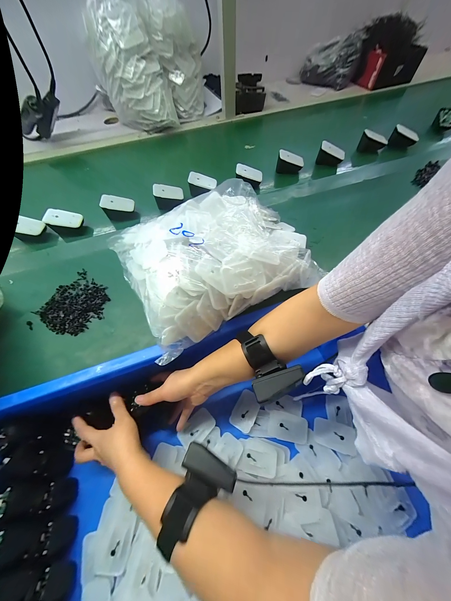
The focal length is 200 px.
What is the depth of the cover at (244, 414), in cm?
39.6
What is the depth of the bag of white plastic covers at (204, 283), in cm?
34.7
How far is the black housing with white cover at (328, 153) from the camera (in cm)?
54.8
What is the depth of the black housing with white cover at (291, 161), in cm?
54.1
